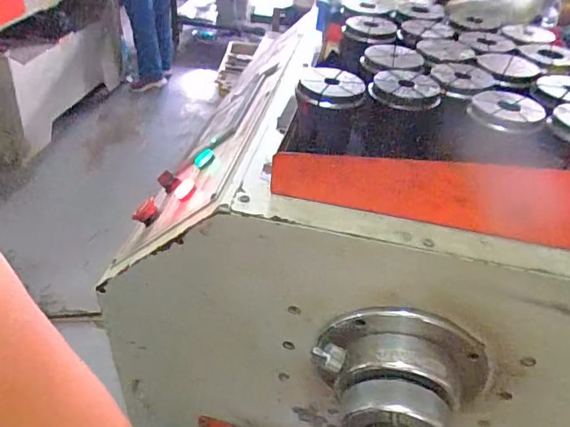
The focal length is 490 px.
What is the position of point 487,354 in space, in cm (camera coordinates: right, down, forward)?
(22.0, 15.4, 53.5)

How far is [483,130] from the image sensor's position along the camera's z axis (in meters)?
0.481

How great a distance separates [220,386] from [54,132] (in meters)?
2.151

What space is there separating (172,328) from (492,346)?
15.49 inches

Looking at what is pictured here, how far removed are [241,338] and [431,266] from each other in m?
0.270

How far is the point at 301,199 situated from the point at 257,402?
0.353 meters

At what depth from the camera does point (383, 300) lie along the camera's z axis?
52.4 cm

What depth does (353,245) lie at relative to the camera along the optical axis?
1.590 feet

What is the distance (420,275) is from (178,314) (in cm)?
31.1

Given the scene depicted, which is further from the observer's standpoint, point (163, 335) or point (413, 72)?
point (163, 335)

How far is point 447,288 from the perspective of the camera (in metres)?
0.495

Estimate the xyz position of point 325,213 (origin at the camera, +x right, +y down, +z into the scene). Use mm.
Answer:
(41, 0, 503)

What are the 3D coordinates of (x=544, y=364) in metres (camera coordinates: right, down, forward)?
(0.278, 0.162, 0.532)

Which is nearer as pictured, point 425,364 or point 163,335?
point 425,364

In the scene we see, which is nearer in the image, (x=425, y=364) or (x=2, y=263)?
(x=2, y=263)

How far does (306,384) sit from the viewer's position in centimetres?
65.5

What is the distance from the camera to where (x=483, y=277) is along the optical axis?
47.7cm

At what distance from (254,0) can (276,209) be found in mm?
1786

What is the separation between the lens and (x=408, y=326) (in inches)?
20.94

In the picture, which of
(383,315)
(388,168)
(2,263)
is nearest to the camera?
(2,263)

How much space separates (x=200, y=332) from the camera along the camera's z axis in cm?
64.2

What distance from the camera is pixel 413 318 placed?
52.2 cm

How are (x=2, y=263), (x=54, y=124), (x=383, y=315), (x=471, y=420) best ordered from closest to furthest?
(x=2, y=263) < (x=383, y=315) < (x=471, y=420) < (x=54, y=124)
